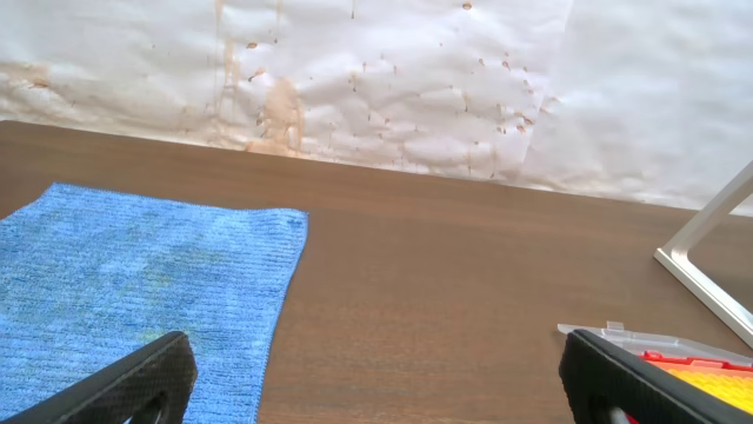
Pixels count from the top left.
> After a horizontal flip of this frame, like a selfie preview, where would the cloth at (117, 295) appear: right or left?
Right
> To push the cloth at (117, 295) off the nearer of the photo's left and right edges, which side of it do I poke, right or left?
Right
